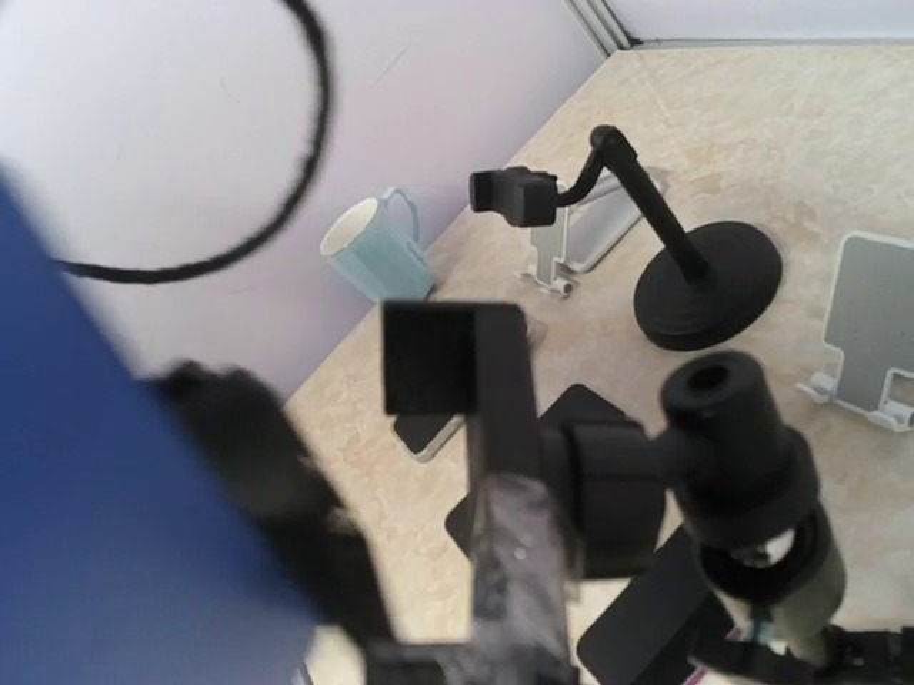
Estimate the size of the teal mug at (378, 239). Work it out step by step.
Real size ≈ 12.6 cm
Endpoints: (348, 209), (431, 292)
Size in pixels = √((431 − 348)² + (292 − 209)²) = 117 px
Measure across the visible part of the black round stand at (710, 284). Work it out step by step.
Real size ≈ 10.9 cm
Endpoints: (644, 331), (770, 242)
Size in pixels = √((770 − 644)² + (331 − 242)²) = 154 px
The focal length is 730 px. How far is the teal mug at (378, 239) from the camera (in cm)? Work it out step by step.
Depth = focal length × real size / size in pixels = 730 × 12.6 / 117 = 78.6 cm
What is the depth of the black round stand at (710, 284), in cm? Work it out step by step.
Depth = focal length × real size / size in pixels = 730 × 10.9 / 154 = 51.7 cm
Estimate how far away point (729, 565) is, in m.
0.18
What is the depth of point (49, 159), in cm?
70.0
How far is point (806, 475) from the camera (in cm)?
15.9
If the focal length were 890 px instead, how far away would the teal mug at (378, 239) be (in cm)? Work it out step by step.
Depth = focal length × real size / size in pixels = 890 × 12.6 / 117 = 95.8 cm
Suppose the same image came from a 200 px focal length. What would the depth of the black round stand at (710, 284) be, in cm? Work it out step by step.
Depth = focal length × real size / size in pixels = 200 × 10.9 / 154 = 14.2 cm
